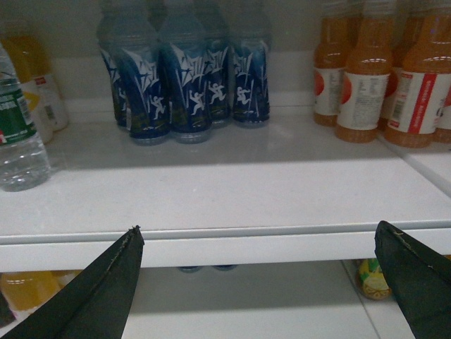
Robot, how far forward along the tool axis is the green label at x=17, y=135 from your fingertips? 22.8 cm.
What lateral offset do the fingertips have to make up to be aligned with the green label at x=17, y=135? Left 25.2 cm.
